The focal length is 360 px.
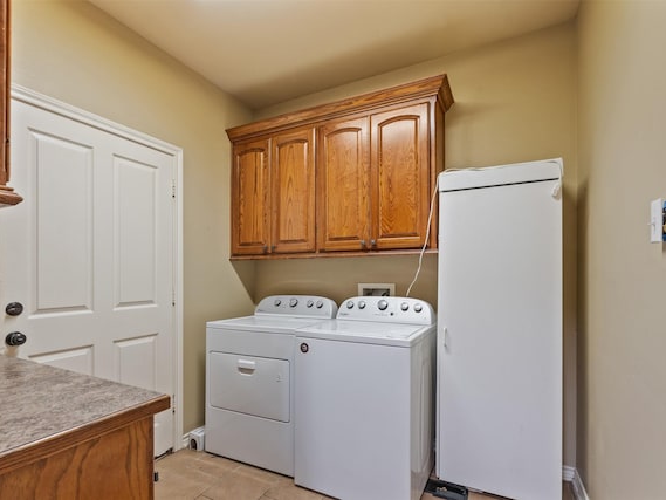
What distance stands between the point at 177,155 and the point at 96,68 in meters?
0.62

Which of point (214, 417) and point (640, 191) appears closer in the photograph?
point (640, 191)

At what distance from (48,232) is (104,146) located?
22.2 inches

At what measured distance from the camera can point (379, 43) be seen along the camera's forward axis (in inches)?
89.9

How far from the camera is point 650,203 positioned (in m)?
1.05

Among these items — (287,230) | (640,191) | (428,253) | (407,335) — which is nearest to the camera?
(640,191)

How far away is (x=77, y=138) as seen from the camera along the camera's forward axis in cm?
189

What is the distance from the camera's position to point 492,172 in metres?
1.89

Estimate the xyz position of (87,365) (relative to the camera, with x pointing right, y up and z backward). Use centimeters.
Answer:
(-131, -62, -192)

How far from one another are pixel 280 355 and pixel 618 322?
1.62 m

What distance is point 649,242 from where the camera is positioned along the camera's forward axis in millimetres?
1055

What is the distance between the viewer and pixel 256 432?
85.5 inches

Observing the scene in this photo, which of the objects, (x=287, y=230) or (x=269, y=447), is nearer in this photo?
(x=269, y=447)

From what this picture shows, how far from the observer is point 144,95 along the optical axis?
224cm

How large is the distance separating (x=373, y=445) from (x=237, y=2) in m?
2.39

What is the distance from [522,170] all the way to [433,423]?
4.95 feet

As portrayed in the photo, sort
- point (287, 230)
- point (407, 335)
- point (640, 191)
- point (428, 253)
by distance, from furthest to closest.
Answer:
point (287, 230), point (428, 253), point (407, 335), point (640, 191)

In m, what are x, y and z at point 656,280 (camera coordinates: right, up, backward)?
(0.90, -0.09, -1.00)

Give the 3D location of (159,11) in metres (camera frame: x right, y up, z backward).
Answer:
(-0.95, 1.31, -1.98)

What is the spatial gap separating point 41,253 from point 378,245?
1.76 m

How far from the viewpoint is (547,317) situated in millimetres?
1775

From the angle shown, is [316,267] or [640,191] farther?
[316,267]

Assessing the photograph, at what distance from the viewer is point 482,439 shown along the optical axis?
1.88m
